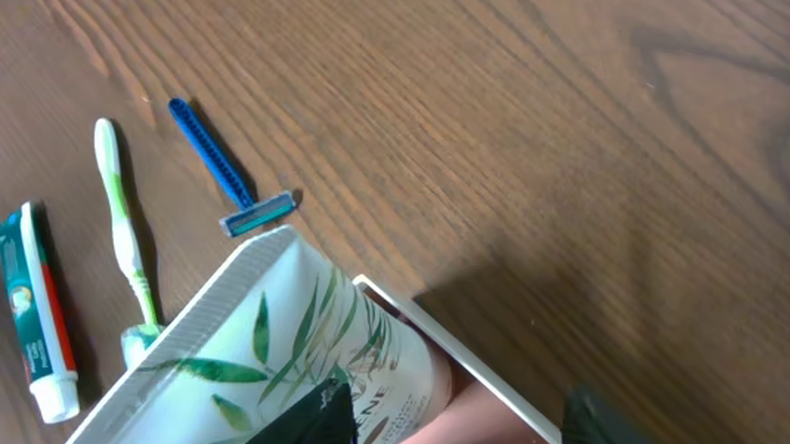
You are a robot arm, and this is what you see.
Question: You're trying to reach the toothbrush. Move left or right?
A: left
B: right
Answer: A: left

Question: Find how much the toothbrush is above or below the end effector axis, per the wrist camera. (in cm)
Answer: 0.3 cm up

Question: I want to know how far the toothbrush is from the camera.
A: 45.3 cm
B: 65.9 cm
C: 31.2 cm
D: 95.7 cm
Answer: C: 31.2 cm

